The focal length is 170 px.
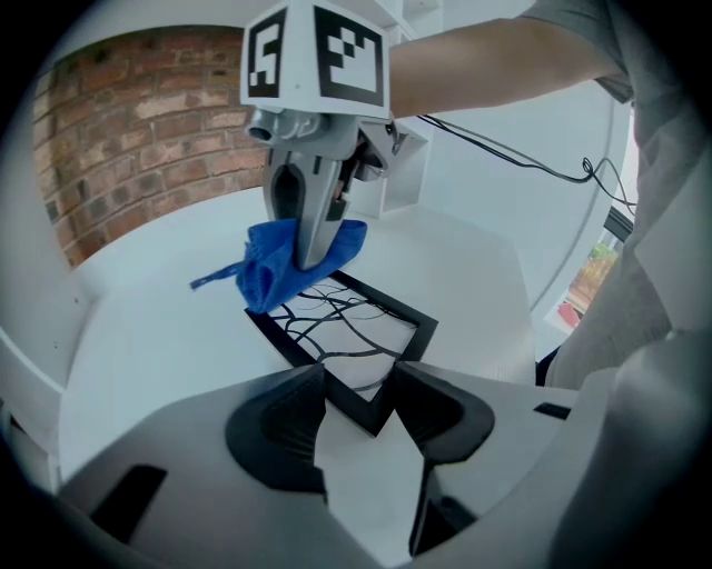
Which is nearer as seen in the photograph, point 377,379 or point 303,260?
point 377,379

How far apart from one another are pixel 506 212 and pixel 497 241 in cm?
14.6

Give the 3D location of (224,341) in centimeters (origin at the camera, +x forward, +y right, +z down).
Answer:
(12.3, -11.8, 5.2)

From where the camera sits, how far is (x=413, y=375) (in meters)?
0.09

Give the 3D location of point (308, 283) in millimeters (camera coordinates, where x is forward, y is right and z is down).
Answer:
(168, -48, 1)

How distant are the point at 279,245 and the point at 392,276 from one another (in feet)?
0.46

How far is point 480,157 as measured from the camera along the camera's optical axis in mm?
382

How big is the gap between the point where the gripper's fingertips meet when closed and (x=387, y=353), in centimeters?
2.5

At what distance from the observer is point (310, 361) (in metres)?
0.12

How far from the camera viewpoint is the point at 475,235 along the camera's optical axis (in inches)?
15.07

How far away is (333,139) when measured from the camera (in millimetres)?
87

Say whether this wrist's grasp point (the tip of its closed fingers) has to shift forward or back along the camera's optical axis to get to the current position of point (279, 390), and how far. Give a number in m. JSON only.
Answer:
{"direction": "back", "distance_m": 0.043}

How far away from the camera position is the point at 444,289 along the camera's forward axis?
19.5 centimetres

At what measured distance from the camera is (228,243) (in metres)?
0.27

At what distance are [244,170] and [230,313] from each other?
0.43 metres

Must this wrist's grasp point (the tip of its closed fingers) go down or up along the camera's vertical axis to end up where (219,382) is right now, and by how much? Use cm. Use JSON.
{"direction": "down", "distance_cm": 2.3}

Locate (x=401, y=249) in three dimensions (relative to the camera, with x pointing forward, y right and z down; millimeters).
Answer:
(272, 75, -57)

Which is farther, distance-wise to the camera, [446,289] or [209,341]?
[446,289]

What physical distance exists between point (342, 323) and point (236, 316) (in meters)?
0.11

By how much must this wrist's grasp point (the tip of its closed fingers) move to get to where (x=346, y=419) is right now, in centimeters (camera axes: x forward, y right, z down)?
(-2.1, -1.4, 3.3)

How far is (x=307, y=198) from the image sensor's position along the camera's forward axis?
11.5 centimetres

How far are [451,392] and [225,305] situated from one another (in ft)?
0.69

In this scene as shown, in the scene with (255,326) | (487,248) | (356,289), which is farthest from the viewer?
(487,248)

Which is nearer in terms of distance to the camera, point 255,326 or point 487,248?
point 255,326

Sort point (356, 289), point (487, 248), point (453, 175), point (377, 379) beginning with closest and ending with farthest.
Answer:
point (377, 379) → point (356, 289) → point (487, 248) → point (453, 175)

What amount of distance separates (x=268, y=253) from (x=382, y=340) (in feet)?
0.37

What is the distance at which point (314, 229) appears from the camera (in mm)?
126
